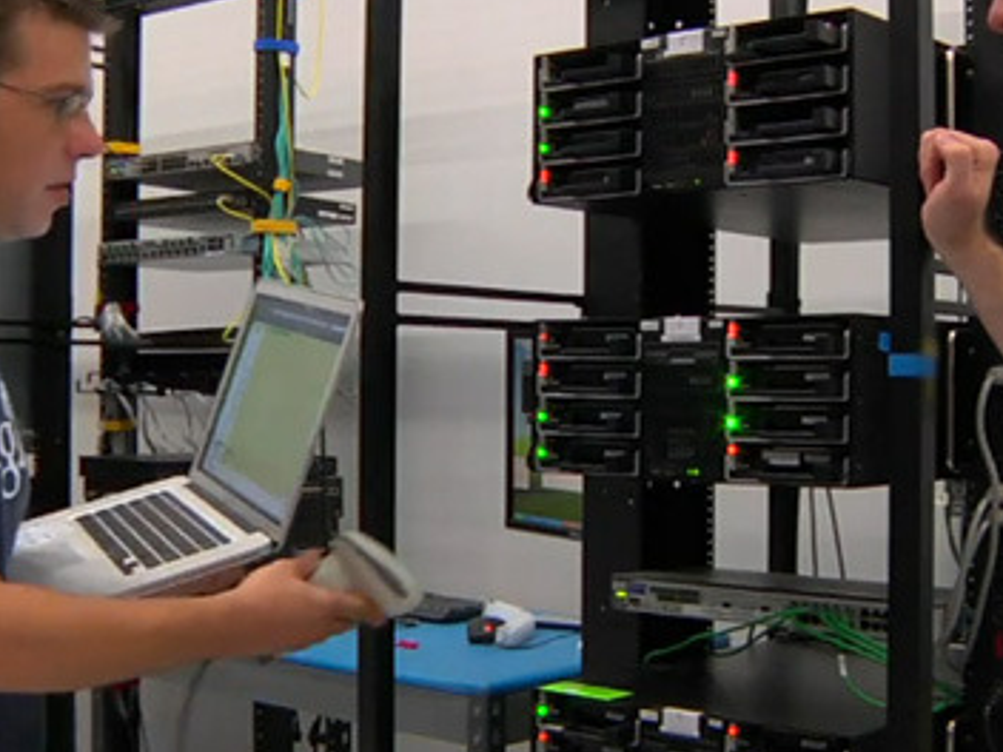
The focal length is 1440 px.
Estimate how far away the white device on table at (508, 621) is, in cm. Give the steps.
Edges: (469, 620), (537, 630)
Real size ≈ 12.9 cm
Apparent size = sqrt((537 - 469)^2 + (630 - 620)^2) = 69 px
Distance from the camera = focal length * real size / apparent size = 1440 * 12.9 / 69 = 269.2 cm
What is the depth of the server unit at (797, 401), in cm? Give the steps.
Edges: (807, 315), (807, 486)
Real size ≈ 22.0 cm
Apparent size = 486 - 315 = 171 px
Distance from the camera = focal length * real size / apparent size = 1440 * 22.0 / 171 = 185.3 cm
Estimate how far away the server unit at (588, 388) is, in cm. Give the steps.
Edges: (589, 320), (589, 475)
Real size ≈ 22.2 cm
Apparent size = 475 - 320 = 155 px
Distance from the camera = focal length * real size / apparent size = 1440 * 22.2 / 155 = 206.2 cm
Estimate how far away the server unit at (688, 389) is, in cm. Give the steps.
Edges: (683, 318), (682, 481)
Real size ≈ 22.4 cm
Apparent size = sqrt((683 - 682)^2 + (481 - 318)^2) = 163 px
Distance from the camera = focal length * real size / apparent size = 1440 * 22.4 / 163 = 197.9 cm
